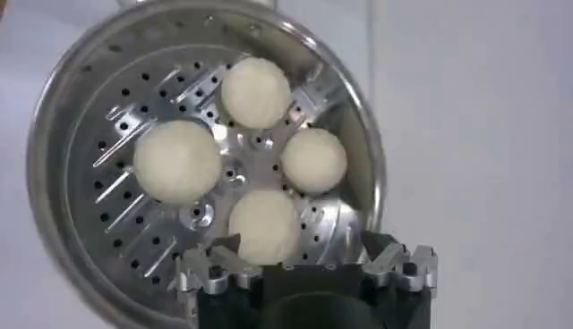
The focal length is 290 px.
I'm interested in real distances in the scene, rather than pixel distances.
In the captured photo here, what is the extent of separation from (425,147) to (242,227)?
0.378m

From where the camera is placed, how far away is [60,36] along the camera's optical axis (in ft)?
1.266

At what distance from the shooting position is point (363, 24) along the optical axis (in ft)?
2.154

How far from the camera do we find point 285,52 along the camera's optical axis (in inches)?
12.36

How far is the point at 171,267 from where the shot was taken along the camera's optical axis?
10.26 inches

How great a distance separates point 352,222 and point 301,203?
0.200 ft

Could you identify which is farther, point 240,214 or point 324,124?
point 324,124

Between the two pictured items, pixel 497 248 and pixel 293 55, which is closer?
pixel 293 55

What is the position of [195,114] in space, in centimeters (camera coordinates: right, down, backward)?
(-9.5, -5.5, -29.9)

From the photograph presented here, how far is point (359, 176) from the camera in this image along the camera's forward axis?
32.5 centimetres

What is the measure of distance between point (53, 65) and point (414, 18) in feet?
1.978

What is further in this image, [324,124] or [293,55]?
[324,124]

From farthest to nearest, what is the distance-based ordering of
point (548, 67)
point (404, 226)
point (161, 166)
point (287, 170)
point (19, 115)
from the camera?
point (548, 67) → point (404, 226) → point (19, 115) → point (287, 170) → point (161, 166)

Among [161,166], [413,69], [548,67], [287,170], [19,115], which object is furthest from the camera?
[548,67]

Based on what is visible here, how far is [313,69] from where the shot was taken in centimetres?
31.8

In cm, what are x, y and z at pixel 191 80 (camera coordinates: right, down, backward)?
(-10.2, -9.2, -30.4)

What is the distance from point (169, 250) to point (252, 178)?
0.107m

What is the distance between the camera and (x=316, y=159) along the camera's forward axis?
30.5cm

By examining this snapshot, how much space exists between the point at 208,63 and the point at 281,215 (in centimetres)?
18.2

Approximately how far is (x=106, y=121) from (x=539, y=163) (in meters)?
0.794

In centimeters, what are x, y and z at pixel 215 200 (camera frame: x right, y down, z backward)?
(-7.3, 3.2, -29.2)

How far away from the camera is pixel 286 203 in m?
0.292

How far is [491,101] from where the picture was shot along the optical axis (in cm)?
59.1
